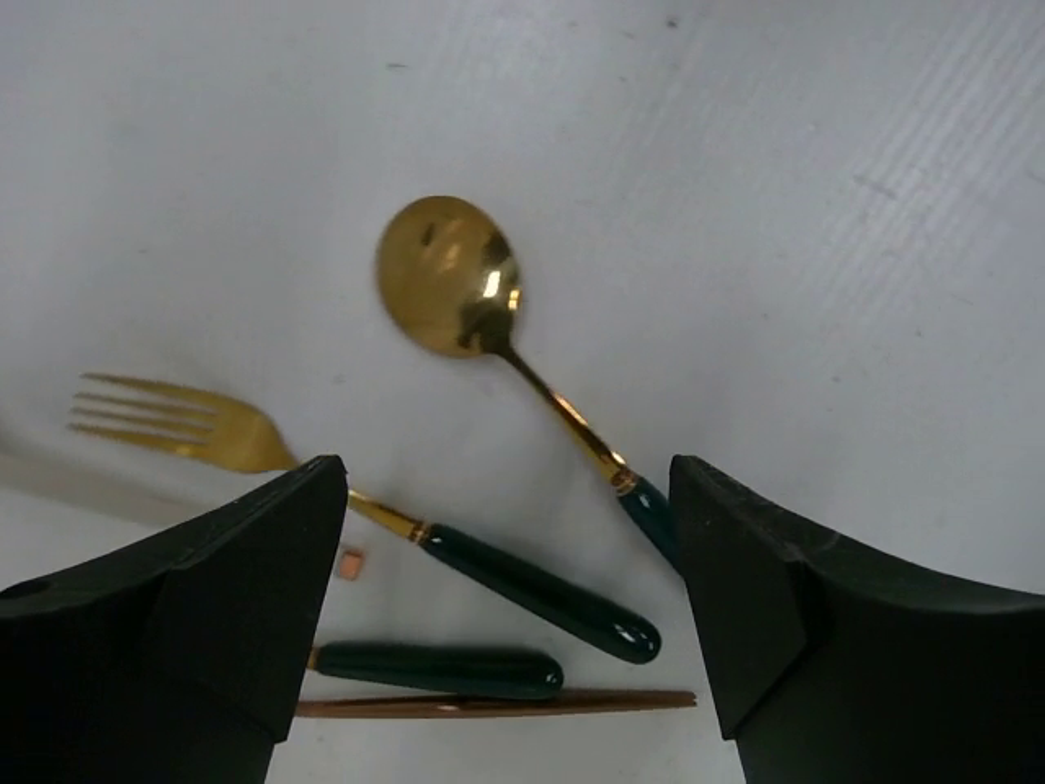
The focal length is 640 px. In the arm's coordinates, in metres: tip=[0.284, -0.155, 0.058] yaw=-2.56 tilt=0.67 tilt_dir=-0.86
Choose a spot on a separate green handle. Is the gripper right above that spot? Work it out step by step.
Separate green handle: at (438, 668)
Spot straight below the gripper: (524, 420)
Error right in the image ≈ -0.029 m
Error up in the image ≈ -0.085 m
Image right, in the arm's axes = (cos(yaw), sin(yaw)) = (cos(-2.56), sin(-2.56)) = (-0.836, -0.549)
Image up, in the arm's axes = (-sin(yaw), cos(yaw)) = (0.549, -0.836)
Move = error right × image right + error up × image up = -0.029 × (-0.836, -0.549) + (-0.085) × (0.549, -0.836) = (-0.022, 0.087) m
New position = tip + move = (0.284, -0.155) + (-0.022, 0.087) = (0.262, -0.068) m
Length of the move = √((-0.022)² + 0.087²) = 0.090 m
Lined up (within 0.02 m)? 0.090 ≥ 0.02, so no
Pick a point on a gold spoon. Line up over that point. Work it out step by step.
Gold spoon: at (449, 294)
Spot straight below the gripper: (524, 420)
Error right in the image ≈ -0.021 m
Error up in the image ≈ 0.038 m
Image right, in the arm's axes = (cos(yaw), sin(yaw)) = (cos(-2.56), sin(-2.56)) = (-0.836, -0.549)
Image up, in the arm's axes = (-sin(yaw), cos(yaw)) = (0.549, -0.836)
Move = error right × image right + error up × image up = -0.021 × (-0.836, -0.549) + 0.038 × (0.549, -0.836) = (0.038, -0.020) m
New position = tip + move = (0.284, -0.155) + (0.038, -0.020) = (0.322, -0.175) m
Length of the move = √(0.038² + (-0.020)²) = 0.043 m
Lined up already (within 0.02 m)? 0.043 ≥ 0.02, so no
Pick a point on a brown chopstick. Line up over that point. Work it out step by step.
Brown chopstick: at (490, 703)
Spot straight below the gripper: (524, 420)
Error right in the image ≈ -0.013 m
Error up in the image ≈ -0.102 m
Image right, in the arm's axes = (cos(yaw), sin(yaw)) = (cos(-2.56), sin(-2.56)) = (-0.836, -0.549)
Image up, in the arm's axes = (-sin(yaw), cos(yaw)) = (0.549, -0.836)
Move = error right × image right + error up × image up = -0.013 × (-0.836, -0.549) + (-0.102) × (0.549, -0.836) = (-0.045, 0.092) m
New position = tip + move = (0.284, -0.155) + (-0.045, 0.092) = (0.239, -0.063) m
Length of the move = √((-0.045)² + 0.092²) = 0.102 m
Lined up already (within 0.02 m)? 0.102 ≥ 0.02, so no
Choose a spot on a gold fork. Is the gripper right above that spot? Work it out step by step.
Gold fork: at (213, 428)
Spot straight below the gripper: (524, 420)
Error right in the image ≈ -0.098 m
Error up in the image ≈ -0.003 m
Image right, in the arm's axes = (cos(yaw), sin(yaw)) = (cos(-2.56), sin(-2.56)) = (-0.836, -0.549)
Image up, in the arm's axes = (-sin(yaw), cos(yaw)) = (0.549, -0.836)
Move = error right × image right + error up × image up = -0.098 × (-0.836, -0.549) + (-0.003) × (0.549, -0.836) = (0.080, 0.056) m
New position = tip + move = (0.284, -0.155) + (0.080, 0.056) = (0.364, -0.099) m
Length of the move = √(0.080² + 0.056²) = 0.098 m
Lined up (within 0.02 m)? 0.098 ≥ 0.02, so no
